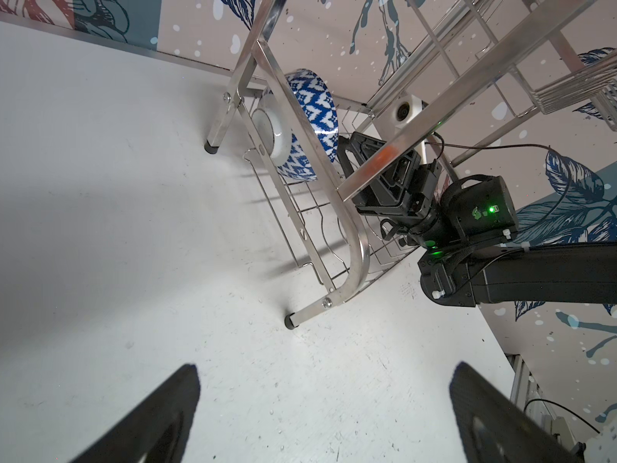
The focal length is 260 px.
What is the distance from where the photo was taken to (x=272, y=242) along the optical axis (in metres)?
0.34

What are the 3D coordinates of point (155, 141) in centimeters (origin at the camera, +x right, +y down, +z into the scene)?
(-17.2, -9.6, 30.4)

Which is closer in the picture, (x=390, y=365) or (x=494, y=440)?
(x=494, y=440)

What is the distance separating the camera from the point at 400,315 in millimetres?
424

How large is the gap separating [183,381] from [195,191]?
0.821ft

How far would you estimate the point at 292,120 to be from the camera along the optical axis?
22.0 cm

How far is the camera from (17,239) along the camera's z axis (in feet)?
0.68

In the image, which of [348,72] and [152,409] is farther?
[348,72]

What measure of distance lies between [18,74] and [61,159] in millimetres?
90

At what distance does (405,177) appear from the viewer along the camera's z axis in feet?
0.87

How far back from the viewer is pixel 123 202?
258 mm

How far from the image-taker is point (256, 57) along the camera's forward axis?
0.23 m

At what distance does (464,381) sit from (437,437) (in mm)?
377

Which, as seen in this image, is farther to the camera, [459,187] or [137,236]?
[459,187]

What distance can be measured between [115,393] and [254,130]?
238 mm

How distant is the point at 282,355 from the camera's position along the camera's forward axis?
28.4 cm

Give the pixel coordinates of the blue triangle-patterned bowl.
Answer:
(311, 120)

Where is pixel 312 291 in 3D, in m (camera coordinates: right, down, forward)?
(0.007, 0.073, 0.343)
